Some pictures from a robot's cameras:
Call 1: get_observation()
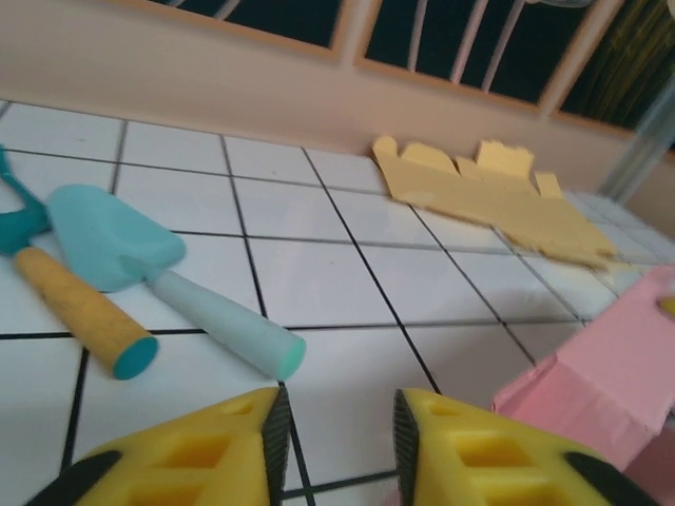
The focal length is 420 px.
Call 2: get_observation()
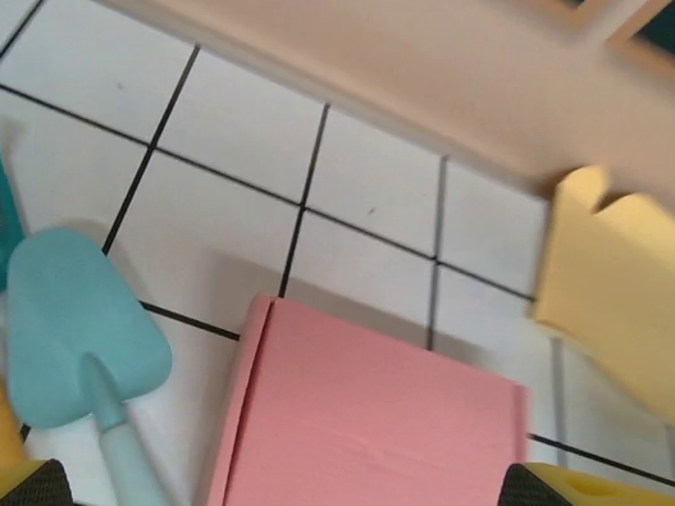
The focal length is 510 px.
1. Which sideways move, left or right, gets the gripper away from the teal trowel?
Right.
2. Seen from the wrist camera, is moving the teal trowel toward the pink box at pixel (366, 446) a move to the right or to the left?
Right.
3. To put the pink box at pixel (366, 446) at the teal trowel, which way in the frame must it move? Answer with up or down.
Up.
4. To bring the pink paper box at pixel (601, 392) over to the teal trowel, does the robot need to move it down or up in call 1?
Up.
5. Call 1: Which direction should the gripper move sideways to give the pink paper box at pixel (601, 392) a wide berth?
Left.
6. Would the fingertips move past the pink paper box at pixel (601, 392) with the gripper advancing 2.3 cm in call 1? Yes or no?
No.
